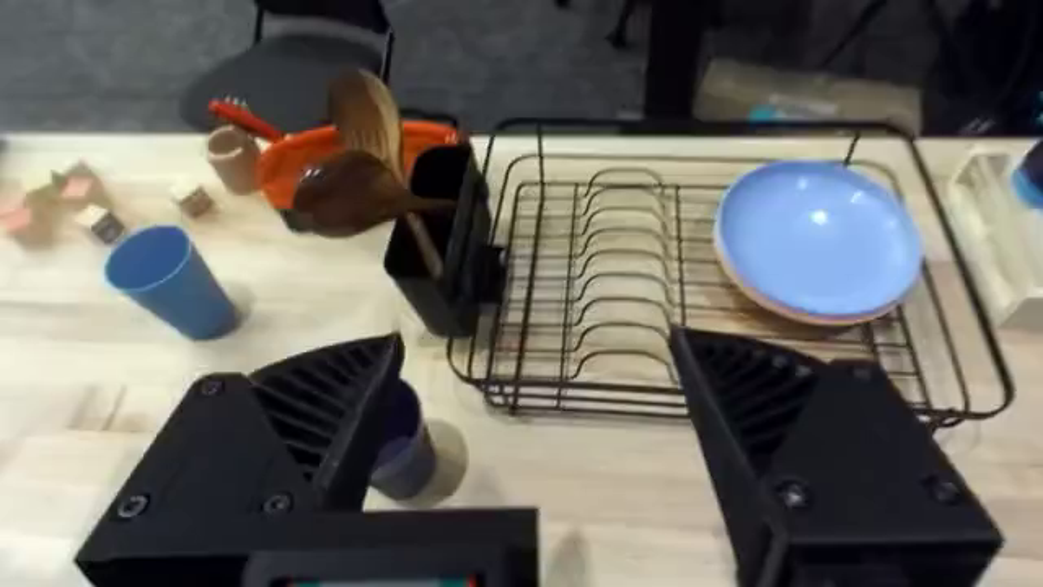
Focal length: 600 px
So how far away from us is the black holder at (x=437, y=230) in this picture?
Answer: Approximately 54.3 cm.
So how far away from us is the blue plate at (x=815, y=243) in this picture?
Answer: Approximately 56.5 cm.
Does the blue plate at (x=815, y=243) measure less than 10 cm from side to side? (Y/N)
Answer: N
